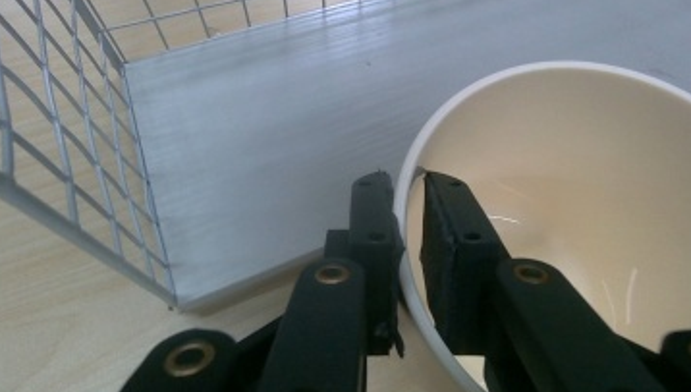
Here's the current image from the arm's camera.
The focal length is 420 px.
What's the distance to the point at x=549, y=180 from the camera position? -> 17.4 centimetres
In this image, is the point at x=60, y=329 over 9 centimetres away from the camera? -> yes
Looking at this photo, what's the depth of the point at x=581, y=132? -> 15.4 centimetres
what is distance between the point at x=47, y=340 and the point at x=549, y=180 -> 22.9 centimetres
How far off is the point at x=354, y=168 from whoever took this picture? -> 21.6 centimetres
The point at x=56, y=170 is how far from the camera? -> 12.0 centimetres
